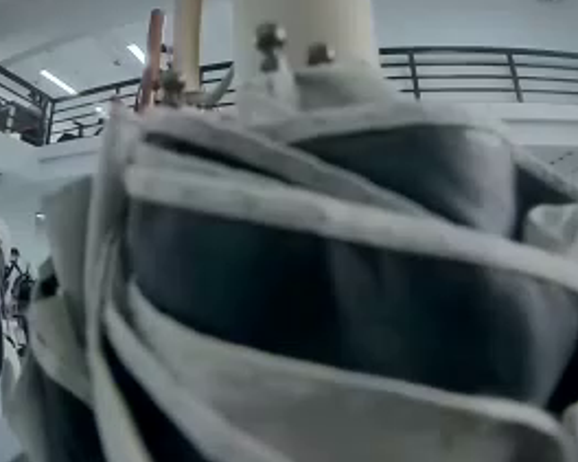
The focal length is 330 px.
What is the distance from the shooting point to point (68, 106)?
4.078 m

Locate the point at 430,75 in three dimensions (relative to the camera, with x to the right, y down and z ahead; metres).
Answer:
(1.728, -1.874, 3.636)

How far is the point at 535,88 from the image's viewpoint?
351.9 centimetres

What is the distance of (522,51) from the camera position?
3.550 m

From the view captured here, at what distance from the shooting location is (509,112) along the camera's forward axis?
3244 millimetres

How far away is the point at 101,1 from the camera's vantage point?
13.208ft

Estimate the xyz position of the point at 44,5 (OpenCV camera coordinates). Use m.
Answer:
(-3.759, -3.515, 3.747)

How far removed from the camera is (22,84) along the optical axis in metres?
3.574

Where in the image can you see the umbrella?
[309,390]

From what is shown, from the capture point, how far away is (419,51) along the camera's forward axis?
11.902 feet

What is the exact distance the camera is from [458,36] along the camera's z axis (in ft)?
12.231
